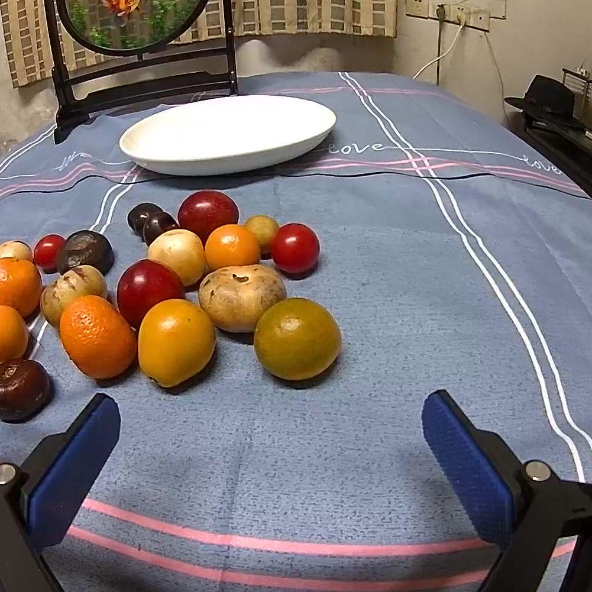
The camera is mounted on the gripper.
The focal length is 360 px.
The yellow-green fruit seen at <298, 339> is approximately 4 centimetres in width.
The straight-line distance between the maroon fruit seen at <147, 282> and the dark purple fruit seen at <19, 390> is 9 centimetres.
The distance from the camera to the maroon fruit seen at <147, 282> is 18 centimetres.
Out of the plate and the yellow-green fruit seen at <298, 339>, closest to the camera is the yellow-green fruit.
